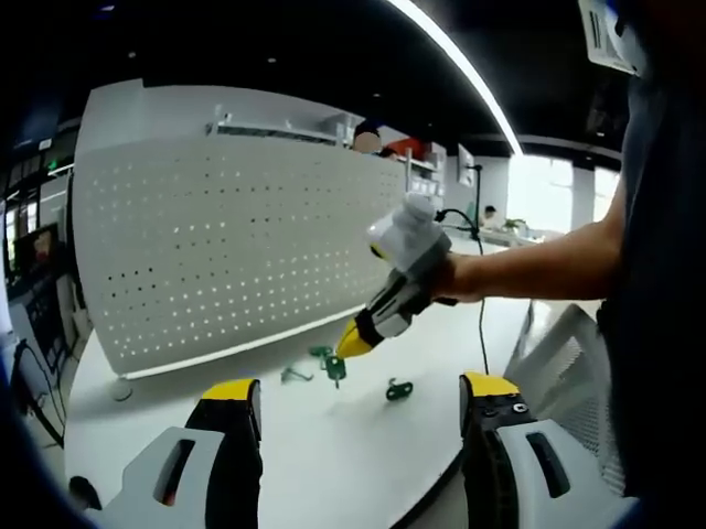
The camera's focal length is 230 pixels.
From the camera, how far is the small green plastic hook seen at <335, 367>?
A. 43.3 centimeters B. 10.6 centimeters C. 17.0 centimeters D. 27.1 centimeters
D. 27.1 centimeters
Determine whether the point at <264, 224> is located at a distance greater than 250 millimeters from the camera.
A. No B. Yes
B. Yes
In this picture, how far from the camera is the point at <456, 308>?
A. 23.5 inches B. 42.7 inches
A. 23.5 inches
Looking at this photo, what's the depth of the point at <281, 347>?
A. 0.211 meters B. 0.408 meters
B. 0.408 meters
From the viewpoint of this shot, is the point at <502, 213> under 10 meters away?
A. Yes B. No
A. Yes
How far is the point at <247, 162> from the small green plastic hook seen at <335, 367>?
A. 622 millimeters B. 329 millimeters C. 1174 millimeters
B. 329 millimeters
